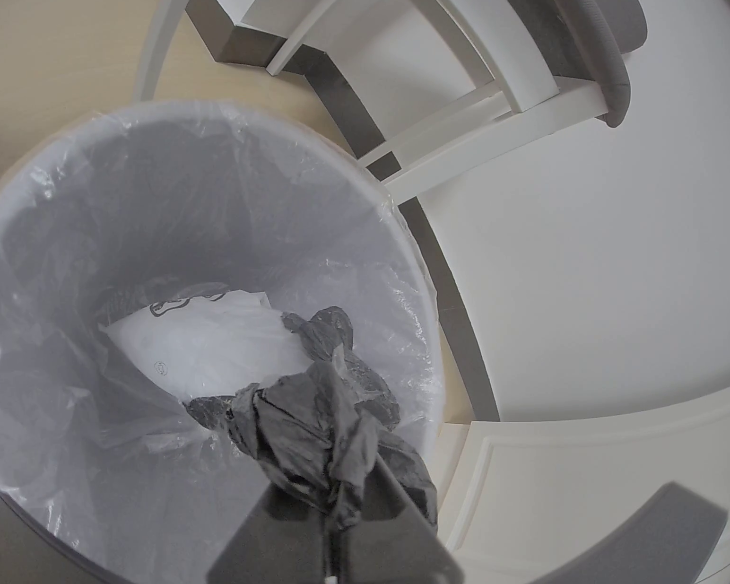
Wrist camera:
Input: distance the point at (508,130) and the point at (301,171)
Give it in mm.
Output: It comes to 170 mm.
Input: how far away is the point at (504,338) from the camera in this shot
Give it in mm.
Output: The camera is 689 mm from the point at (504,338).
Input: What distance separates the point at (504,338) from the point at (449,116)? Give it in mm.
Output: I'd say 606 mm.
